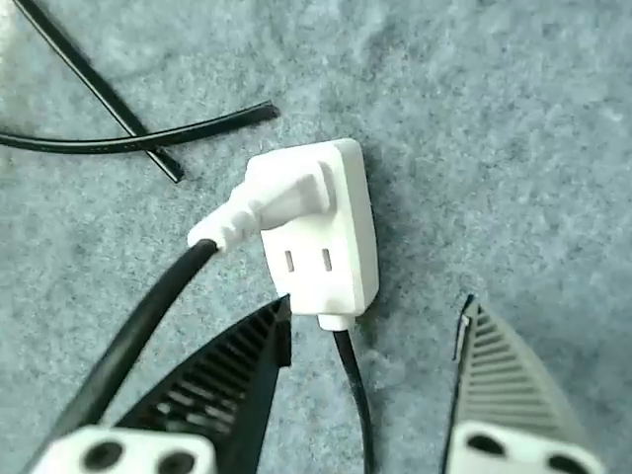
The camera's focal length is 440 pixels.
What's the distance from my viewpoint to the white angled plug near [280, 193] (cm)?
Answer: ~10.7cm
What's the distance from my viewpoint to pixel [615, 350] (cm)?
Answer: ~13.8cm
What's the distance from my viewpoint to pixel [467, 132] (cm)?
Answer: ~13.0cm
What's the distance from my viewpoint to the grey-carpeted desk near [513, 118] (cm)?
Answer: ~12.7cm
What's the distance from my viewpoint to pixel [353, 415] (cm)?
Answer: ~16.2cm
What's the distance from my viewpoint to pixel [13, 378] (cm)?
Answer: ~19.0cm
